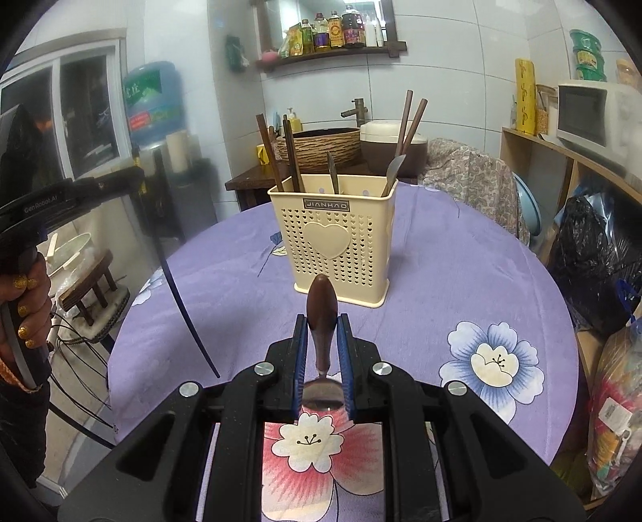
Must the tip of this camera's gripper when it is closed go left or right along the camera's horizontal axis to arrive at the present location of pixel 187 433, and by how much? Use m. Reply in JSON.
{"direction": "left", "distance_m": 0.037}

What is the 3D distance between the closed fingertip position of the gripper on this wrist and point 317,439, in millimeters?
144

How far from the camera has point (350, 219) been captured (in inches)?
10.00

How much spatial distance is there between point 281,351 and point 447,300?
11.36 inches

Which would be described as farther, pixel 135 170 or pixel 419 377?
pixel 419 377

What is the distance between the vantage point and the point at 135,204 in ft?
3.17

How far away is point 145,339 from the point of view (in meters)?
0.30

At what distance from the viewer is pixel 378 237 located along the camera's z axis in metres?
0.26

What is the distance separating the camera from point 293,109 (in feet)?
3.79

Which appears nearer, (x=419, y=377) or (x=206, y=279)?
(x=419, y=377)

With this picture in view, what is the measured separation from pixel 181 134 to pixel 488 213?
1.19 meters

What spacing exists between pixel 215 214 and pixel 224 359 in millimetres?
1083

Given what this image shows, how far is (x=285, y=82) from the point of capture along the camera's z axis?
3.518 ft

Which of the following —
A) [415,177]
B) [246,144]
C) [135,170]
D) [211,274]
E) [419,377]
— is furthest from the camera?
[246,144]

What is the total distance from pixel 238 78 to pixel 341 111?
1.818 ft

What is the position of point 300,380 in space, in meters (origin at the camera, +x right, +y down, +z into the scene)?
(-0.007, 0.042, 0.078)

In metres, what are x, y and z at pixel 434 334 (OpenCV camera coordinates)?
(0.136, 0.091, 0.267)

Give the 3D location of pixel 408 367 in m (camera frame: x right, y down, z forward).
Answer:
(0.094, 0.118, 0.239)

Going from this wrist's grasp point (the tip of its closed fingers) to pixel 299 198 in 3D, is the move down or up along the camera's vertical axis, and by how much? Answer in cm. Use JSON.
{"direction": "up", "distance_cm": 10.3}

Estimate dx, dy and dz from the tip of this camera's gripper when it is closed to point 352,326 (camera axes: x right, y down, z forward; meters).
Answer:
(0.038, 0.047, 0.169)

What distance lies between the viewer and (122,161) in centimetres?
83.2

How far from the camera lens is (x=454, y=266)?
1.181ft

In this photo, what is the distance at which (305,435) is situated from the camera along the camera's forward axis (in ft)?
0.63

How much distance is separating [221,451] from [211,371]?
25.8cm

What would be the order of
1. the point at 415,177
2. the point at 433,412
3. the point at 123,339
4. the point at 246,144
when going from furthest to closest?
1. the point at 246,144
2. the point at 415,177
3. the point at 123,339
4. the point at 433,412

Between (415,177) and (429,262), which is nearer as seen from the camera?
(429,262)

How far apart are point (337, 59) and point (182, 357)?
4.384ft
